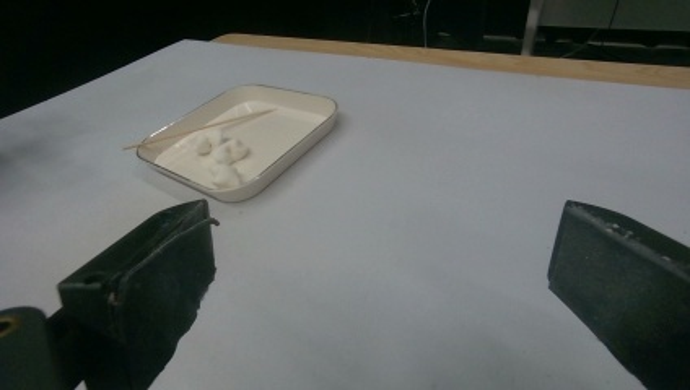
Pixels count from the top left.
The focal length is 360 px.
- Distance, the spot at (505,82) to the spot at (173,202), in centimeters?
- 32.9 cm.
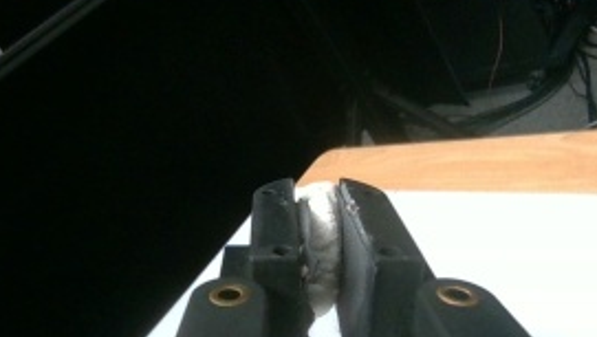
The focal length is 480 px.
- Distance, the spot at (18,87) to the spot at (34,274), in centimeters?
- 34.6 cm.
